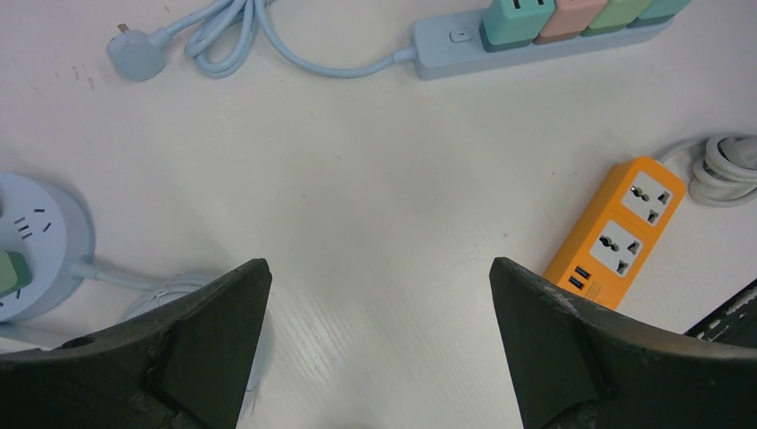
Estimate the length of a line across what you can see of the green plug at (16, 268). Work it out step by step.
Real size: about 2.6 cm
Opposite edges: (16, 252), (16, 290)
Size in pixels = 290 - 252 = 38 px
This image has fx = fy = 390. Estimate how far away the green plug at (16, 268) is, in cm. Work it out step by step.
Depth = focal length * real size / size in pixels = 390 * 2.6 / 38 = 26.7 cm
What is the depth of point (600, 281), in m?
0.291
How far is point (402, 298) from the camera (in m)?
0.311
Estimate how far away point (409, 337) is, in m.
0.307
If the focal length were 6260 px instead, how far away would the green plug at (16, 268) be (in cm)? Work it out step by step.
Depth = focal length * real size / size in pixels = 6260 * 2.6 / 38 = 428.3 cm
